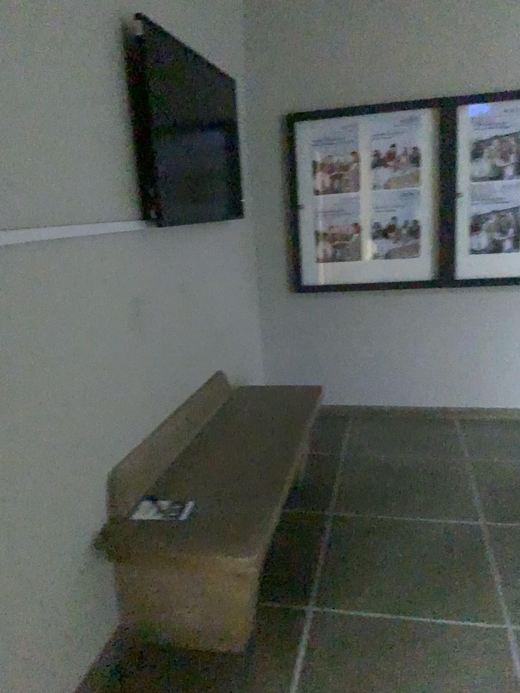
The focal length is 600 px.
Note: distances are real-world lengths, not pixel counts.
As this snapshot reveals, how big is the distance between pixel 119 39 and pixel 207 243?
121 centimetres

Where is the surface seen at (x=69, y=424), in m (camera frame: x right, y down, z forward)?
(-0.59, 0.24, 1.85)

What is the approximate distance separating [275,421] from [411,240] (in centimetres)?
166

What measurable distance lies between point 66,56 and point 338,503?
2.23 meters

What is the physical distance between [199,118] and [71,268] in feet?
4.34

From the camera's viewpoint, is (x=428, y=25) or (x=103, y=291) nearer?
(x=103, y=291)

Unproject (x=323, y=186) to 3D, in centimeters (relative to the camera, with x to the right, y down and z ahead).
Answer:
(41, -102, 386)

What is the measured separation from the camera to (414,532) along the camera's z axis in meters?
2.68

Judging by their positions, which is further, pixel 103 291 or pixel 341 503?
pixel 341 503

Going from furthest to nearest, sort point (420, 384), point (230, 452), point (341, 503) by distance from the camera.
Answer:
point (420, 384)
point (341, 503)
point (230, 452)

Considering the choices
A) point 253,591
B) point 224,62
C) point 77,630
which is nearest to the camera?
point 77,630

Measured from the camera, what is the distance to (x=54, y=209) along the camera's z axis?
1761mm

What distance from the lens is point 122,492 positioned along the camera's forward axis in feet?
6.94

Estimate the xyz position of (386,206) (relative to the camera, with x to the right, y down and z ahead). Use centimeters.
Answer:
(79, -88, 379)

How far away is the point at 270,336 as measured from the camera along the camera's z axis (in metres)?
4.16

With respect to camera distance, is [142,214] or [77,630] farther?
[142,214]

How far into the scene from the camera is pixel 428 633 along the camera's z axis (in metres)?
2.06

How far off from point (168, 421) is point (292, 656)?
3.57ft

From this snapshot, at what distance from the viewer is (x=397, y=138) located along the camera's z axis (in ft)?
12.1

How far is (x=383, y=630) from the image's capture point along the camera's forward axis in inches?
81.9

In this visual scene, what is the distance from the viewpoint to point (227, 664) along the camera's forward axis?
77.2 inches

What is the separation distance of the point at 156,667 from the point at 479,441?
2392mm

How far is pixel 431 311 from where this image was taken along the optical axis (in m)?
3.91
